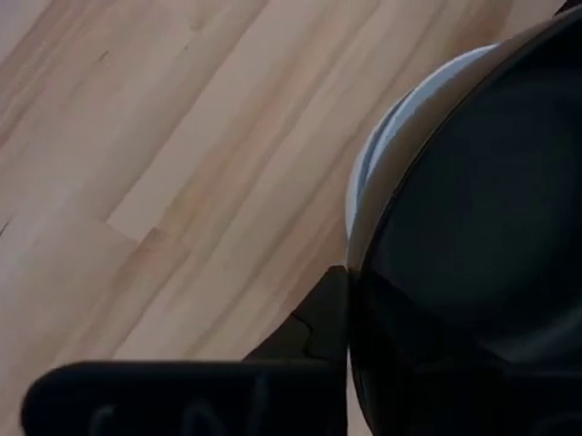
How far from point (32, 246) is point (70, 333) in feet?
0.174

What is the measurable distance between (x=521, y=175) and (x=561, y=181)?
0.059 ft

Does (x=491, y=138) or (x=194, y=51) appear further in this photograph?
(x=194, y=51)

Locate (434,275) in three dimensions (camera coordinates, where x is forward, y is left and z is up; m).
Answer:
(0.139, -0.052, -0.021)

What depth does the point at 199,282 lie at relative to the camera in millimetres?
241

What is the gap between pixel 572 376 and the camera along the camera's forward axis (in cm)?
3.3

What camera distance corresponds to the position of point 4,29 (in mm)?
226

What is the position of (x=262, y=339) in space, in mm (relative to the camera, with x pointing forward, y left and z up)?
(247, 18, -76)

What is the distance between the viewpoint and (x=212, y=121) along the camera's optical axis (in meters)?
0.244

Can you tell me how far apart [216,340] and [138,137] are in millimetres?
130

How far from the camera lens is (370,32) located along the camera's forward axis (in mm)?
263

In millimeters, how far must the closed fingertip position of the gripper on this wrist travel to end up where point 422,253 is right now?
39

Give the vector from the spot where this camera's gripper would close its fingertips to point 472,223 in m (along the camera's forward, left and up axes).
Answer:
(0.027, -0.046, 0.018)

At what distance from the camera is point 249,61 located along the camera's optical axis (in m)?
0.249

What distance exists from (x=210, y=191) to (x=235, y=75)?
0.243ft

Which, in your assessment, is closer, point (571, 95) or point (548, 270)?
point (571, 95)

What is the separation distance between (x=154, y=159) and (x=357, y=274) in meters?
0.180

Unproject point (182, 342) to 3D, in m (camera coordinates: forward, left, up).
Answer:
(0.239, 0.065, -0.074)

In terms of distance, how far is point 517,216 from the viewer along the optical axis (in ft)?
0.451

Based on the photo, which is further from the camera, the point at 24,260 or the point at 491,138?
the point at 24,260

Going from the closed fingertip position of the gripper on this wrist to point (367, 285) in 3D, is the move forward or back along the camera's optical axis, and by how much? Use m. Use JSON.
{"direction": "back", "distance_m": 0.019}

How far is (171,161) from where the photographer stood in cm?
24.0

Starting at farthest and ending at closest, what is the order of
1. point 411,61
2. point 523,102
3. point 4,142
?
point 411,61 → point 4,142 → point 523,102

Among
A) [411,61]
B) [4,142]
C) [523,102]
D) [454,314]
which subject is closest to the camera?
[523,102]

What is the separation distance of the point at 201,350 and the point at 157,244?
0.070 metres

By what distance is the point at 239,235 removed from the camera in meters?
0.246

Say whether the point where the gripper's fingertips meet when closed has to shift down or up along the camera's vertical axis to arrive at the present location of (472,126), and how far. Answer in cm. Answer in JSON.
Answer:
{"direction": "up", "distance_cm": 5.0}
